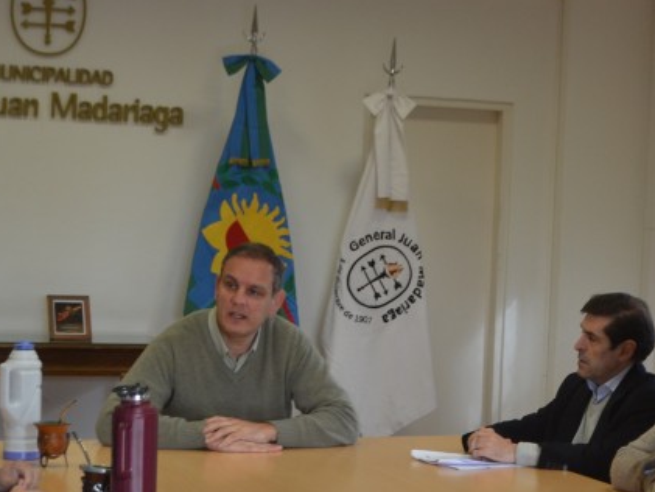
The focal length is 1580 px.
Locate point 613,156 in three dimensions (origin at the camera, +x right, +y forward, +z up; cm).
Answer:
(138, 757, 43)

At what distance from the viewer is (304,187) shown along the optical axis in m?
7.24

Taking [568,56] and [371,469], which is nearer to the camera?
[371,469]

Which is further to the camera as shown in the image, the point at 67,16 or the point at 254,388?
the point at 67,16

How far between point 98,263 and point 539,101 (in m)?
2.19

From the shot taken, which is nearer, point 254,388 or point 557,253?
point 254,388

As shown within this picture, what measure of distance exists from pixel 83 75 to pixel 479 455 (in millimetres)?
3591

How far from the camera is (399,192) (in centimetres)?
709

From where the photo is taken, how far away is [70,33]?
7.00 metres

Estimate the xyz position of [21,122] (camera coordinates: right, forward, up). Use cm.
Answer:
(-131, 698, 53)

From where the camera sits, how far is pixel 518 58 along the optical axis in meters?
7.48

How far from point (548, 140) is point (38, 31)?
94.2 inches

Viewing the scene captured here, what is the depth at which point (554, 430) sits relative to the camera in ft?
14.3

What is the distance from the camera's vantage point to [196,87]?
712 centimetres

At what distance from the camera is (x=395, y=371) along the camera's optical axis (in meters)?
7.20

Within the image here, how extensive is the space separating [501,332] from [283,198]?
1.25 m

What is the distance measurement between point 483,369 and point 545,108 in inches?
51.1

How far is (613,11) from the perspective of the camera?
754 centimetres

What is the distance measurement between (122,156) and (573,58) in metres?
2.16

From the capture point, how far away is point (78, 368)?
21.7 ft

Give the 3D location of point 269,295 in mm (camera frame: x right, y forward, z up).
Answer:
(-152, 4242, -131)
